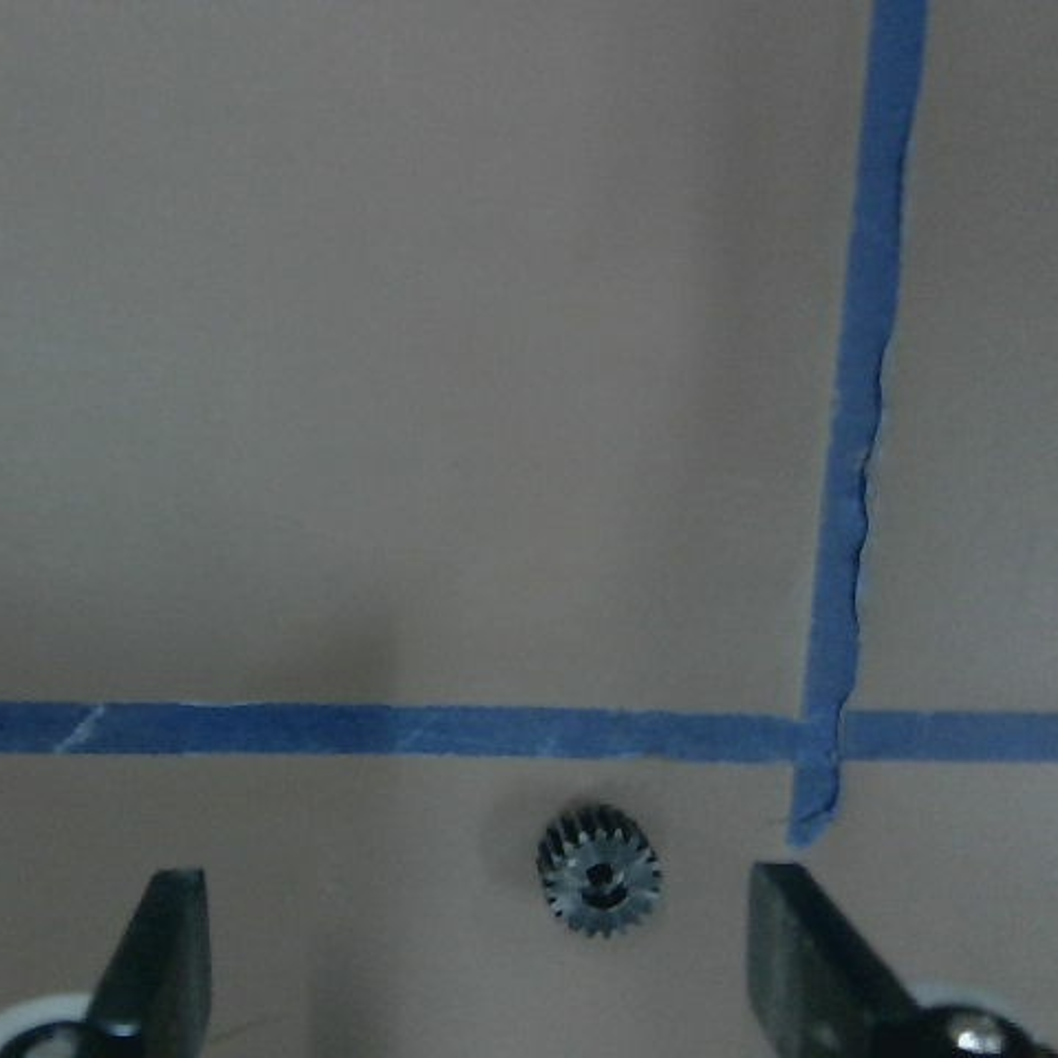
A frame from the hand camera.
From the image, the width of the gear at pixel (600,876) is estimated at 0.023 metres.
